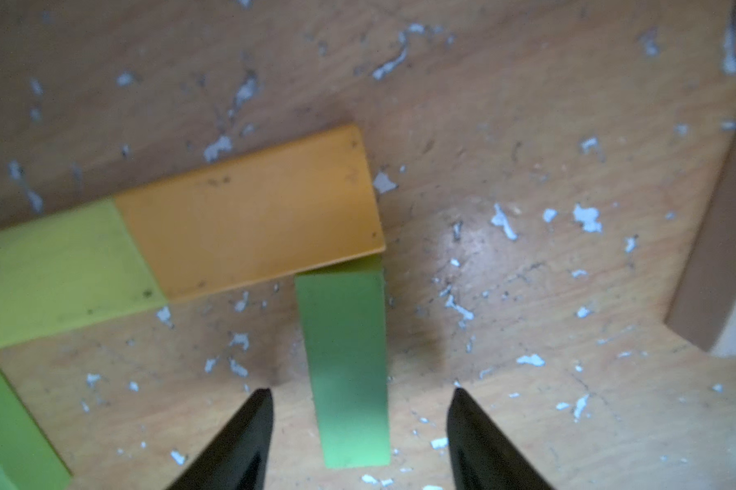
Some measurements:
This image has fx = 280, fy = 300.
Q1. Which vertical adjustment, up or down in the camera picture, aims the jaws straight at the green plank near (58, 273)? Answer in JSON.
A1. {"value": "up"}

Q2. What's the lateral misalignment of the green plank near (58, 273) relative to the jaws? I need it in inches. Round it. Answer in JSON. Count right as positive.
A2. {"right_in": -3}

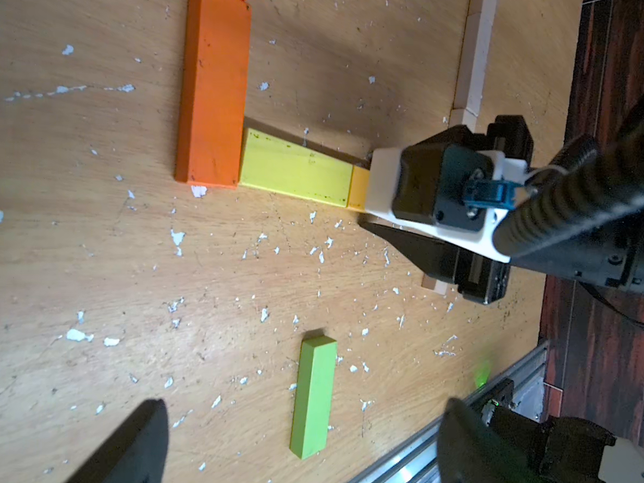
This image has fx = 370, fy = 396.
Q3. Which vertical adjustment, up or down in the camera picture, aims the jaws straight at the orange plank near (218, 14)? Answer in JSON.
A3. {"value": "up"}

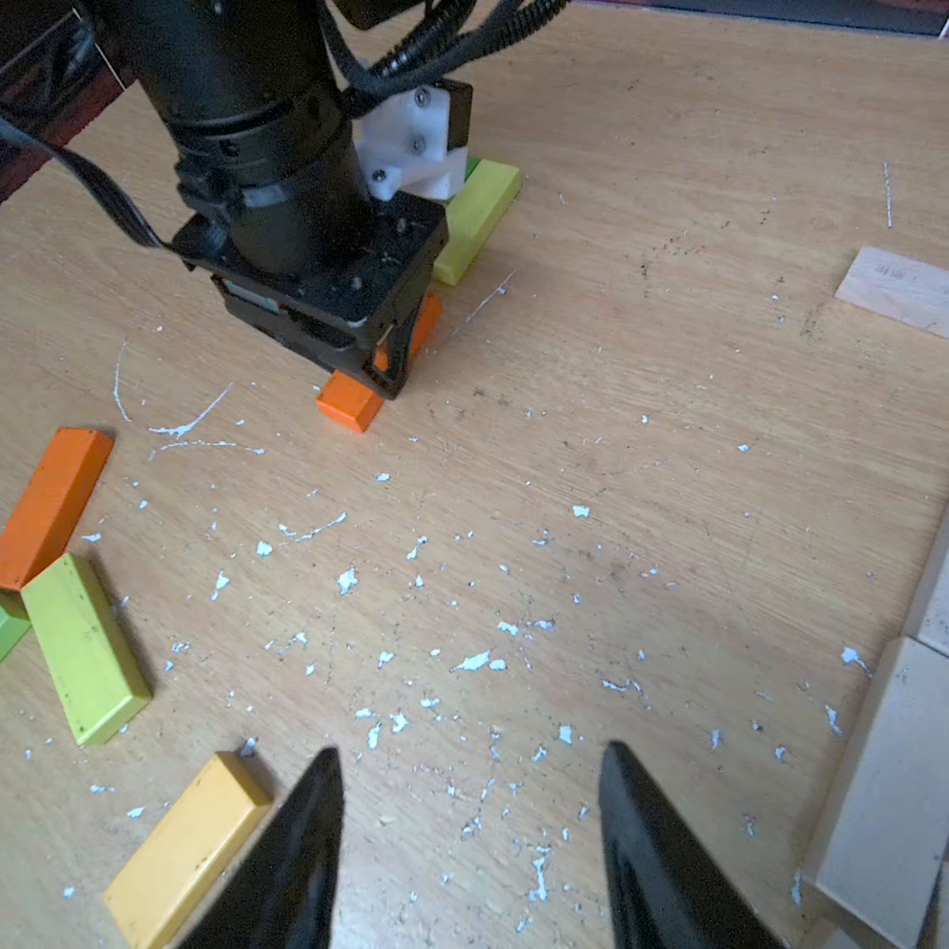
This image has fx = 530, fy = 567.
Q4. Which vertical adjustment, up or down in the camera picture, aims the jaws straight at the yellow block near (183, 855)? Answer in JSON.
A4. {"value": "down"}

